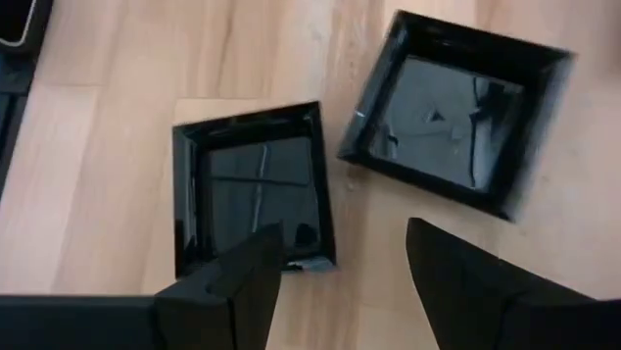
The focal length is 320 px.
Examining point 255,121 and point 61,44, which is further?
point 61,44

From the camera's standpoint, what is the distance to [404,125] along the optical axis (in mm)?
128

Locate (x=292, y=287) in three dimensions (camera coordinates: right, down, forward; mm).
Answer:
(-7, 46, 129)

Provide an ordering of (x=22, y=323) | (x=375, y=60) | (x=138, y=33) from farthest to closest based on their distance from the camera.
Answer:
(x=138, y=33) > (x=375, y=60) > (x=22, y=323)

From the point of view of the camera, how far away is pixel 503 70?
123 mm

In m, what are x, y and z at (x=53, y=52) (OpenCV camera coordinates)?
(-0.150, -0.071, 0.184)

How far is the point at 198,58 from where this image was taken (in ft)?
0.53

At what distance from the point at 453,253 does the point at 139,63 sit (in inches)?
6.87

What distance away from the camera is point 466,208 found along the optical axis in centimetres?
12.1

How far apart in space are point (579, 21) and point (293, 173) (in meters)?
0.13

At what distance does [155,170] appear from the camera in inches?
6.08

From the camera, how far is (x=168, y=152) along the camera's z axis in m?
0.15

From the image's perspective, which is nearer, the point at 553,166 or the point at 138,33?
the point at 553,166

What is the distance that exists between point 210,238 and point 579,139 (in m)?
0.15

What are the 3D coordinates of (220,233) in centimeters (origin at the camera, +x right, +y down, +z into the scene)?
(-3.9, 2.6, 13.9)

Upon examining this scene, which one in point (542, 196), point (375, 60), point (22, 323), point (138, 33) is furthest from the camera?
point (138, 33)

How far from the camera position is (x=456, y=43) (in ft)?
0.41

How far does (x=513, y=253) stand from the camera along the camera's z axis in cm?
11.4

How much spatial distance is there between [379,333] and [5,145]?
220 millimetres

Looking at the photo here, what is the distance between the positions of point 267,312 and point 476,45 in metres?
0.12

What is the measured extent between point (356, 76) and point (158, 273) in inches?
4.95

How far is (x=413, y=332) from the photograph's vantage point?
117 millimetres

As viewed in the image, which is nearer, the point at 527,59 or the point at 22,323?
the point at 22,323
